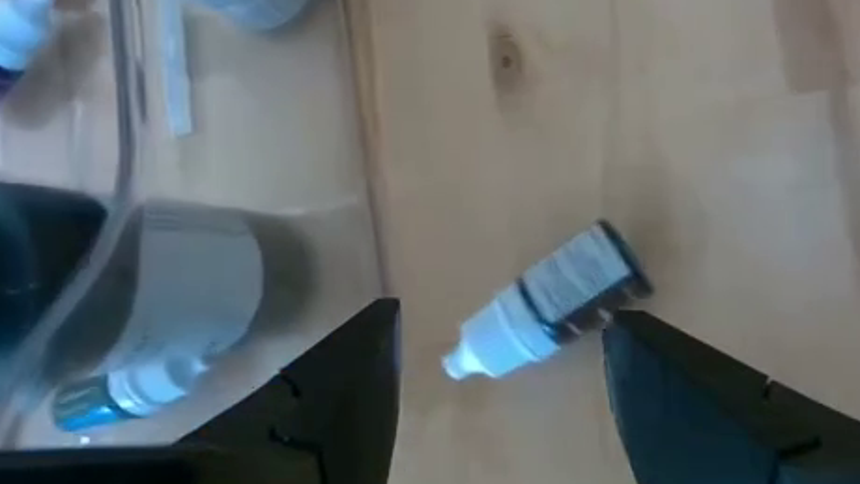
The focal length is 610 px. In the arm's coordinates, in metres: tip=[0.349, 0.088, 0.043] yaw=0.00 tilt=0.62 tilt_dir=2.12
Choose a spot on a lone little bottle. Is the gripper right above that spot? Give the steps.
Lone little bottle: pixel (548, 299)
Spot straight below the gripper: (532, 328)
Error right in the image ≈ 0.004 m
Error up in the image ≈ 0.005 m
Image right, in the arm's axes = (cos(yaw), sin(yaw)) = (cos(0.00), sin(0.00)) = (1.000, 0.000)
Image up, in the arm's axes = (-sin(yaw), cos(yaw)) = (0.000, 1.000)
Move = error right * image right + error up * image up = 0.004 * (1.000, 0.000) + 0.005 * (0.000, 1.000) = (0.004, 0.005) m
New position = tip + move = (0.349, 0.088) + (0.004, 0.005) = (0.353, 0.093) m
Distance to move = sqrt(0.004^2 + 0.005^2) = 0.006 m
Lined up (within 0.02 m)? 0.006 < 0.02, so yes
